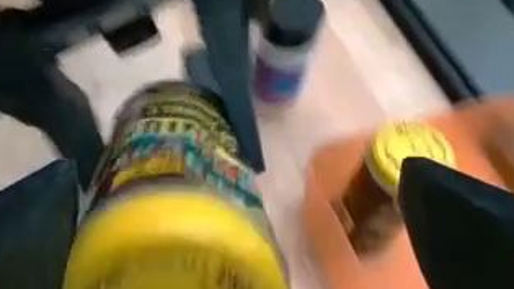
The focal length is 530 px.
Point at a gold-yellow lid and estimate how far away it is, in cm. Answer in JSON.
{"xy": [407, 137], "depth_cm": 31.4}
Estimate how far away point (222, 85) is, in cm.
17.7
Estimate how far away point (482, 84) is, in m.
1.56
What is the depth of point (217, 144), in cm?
13.6
